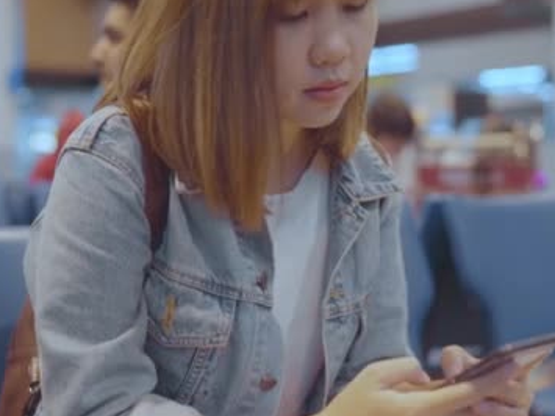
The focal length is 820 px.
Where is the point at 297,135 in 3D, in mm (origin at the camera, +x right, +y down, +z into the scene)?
(27, -95, 1072)

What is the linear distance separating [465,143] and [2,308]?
5.19 meters

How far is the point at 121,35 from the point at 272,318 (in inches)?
63.5

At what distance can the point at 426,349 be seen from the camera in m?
2.19

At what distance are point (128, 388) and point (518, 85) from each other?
1145 cm

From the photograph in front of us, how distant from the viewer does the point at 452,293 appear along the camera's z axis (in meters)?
2.29

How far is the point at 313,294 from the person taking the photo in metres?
1.04

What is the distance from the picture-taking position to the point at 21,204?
3.69 metres

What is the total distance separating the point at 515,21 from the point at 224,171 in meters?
9.37

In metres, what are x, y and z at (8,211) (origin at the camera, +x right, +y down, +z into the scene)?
(-1.20, 0.02, 3.68)

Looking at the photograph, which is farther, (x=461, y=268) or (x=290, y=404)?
(x=461, y=268)

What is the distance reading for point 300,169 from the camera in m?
1.08

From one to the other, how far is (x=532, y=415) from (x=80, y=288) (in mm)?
1353

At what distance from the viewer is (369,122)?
143 inches

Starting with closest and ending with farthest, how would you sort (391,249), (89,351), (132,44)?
(89,351)
(132,44)
(391,249)

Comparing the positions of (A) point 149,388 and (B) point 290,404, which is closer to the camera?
(A) point 149,388

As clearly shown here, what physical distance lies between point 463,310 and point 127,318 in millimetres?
1601

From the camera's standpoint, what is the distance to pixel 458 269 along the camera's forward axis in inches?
81.6

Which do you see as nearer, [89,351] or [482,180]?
[89,351]

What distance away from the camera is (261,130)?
880 mm

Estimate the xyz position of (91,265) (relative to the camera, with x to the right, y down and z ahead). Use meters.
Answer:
(-0.19, 0.06, 0.83)

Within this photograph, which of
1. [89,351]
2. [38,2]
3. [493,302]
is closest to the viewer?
[89,351]

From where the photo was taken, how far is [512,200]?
2.19 meters
